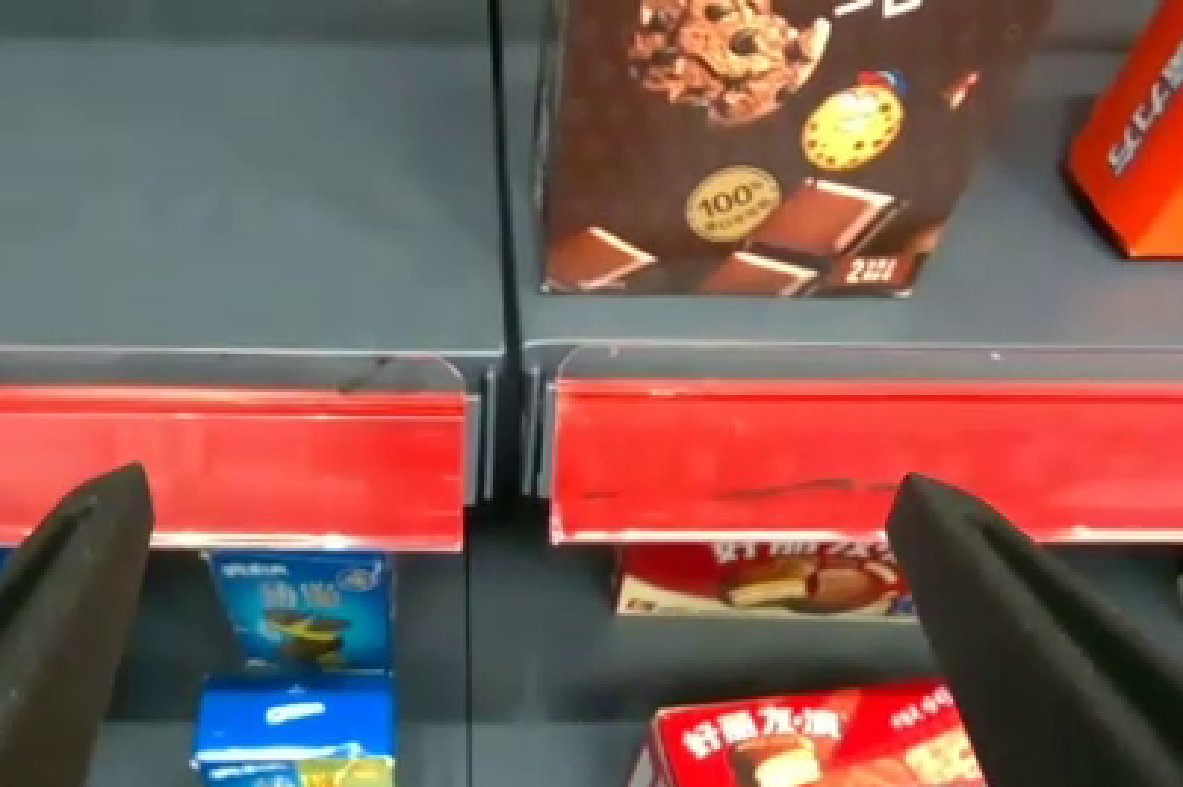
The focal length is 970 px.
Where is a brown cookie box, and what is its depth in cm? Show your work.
Pixel: (789, 134)
Endpoints: (541, 147), (980, 147)
Apparent size = 980 - 541 = 439 px
Actual size ≈ 9.3 cm
Depth = focal length * actual size / apparent size = 970 * 9.3 / 439 = 20.5 cm
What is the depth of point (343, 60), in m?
0.313
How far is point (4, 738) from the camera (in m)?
0.081
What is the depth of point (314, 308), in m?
0.247
